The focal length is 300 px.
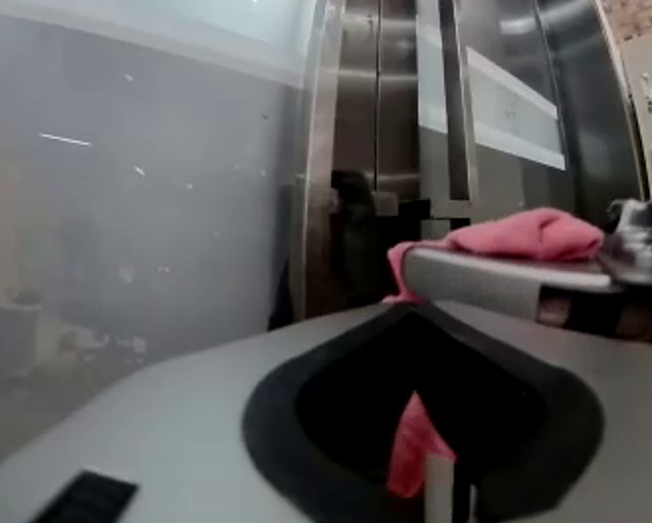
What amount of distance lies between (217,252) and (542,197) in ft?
2.610

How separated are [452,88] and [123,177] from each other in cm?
45.6

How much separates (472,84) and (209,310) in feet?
2.095

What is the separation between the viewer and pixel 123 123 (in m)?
0.266

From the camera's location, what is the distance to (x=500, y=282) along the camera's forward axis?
12.0 centimetres

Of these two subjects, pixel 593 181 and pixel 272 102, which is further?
pixel 593 181

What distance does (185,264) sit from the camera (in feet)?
1.036

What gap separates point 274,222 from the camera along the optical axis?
1.151 ft

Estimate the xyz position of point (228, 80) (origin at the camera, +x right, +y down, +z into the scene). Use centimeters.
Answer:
(-12.2, -19.9, 30.2)

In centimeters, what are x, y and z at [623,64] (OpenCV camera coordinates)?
(113.4, -67.6, 61.1)

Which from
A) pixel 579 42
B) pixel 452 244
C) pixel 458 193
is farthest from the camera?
pixel 579 42

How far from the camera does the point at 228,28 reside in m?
0.288

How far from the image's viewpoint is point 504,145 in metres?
0.578

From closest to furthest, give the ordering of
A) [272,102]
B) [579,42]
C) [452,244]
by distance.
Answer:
[452,244]
[272,102]
[579,42]

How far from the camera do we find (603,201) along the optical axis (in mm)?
723

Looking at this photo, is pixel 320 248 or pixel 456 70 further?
pixel 456 70

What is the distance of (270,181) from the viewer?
1.121ft

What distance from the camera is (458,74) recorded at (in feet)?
1.196

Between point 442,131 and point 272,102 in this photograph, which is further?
point 442,131

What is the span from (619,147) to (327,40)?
3.394 ft

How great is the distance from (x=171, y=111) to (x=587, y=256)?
375 mm

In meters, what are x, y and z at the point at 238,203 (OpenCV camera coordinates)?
(-0.097, -0.061, 0.331)

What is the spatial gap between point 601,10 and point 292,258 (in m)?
1.433
